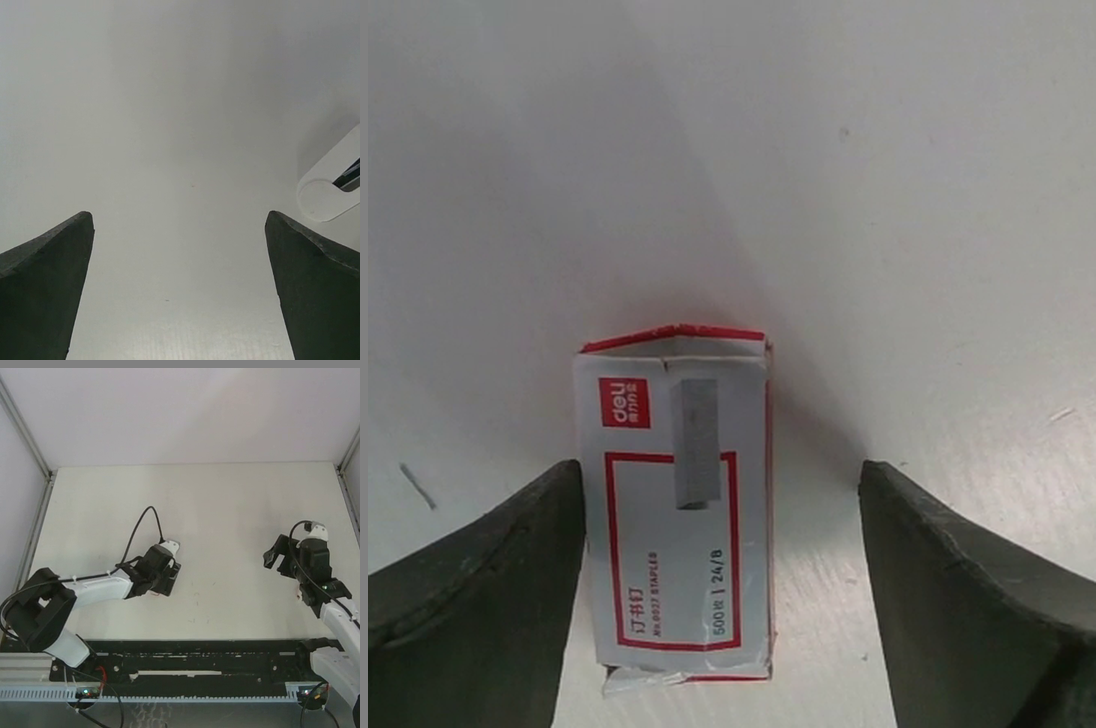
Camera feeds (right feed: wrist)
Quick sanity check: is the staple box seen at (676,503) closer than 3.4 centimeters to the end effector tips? Yes
